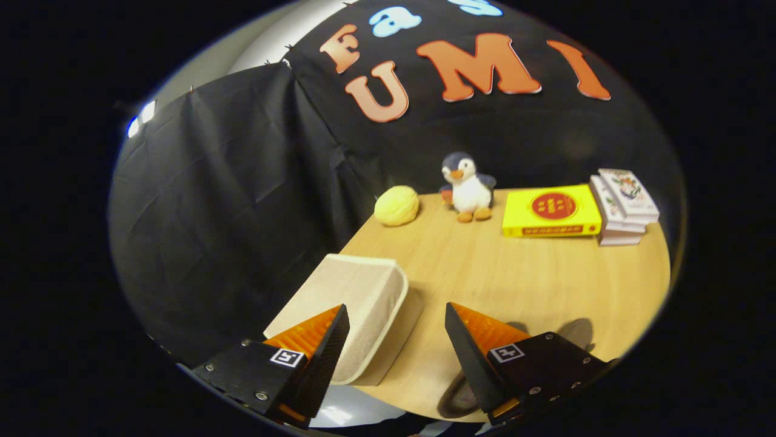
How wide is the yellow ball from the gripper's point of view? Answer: 0.168 meters
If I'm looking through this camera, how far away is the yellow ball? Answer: 0.710 meters
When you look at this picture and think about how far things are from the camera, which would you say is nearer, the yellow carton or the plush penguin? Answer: the yellow carton
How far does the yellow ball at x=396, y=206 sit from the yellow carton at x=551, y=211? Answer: 0.506 meters
